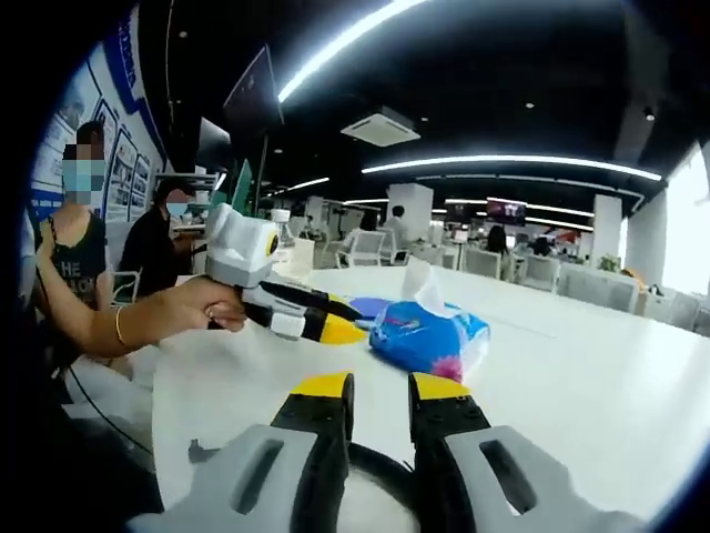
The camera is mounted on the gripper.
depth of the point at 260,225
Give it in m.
Approx. 0.201 metres.
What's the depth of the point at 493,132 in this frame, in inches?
Approx. 113.7 inches.
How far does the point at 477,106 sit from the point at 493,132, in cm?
Approx. 72.0 centimetres.
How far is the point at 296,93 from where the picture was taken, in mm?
Approx. 2499 millimetres.
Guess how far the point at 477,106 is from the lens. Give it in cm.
Approx. 234.9 centimetres.
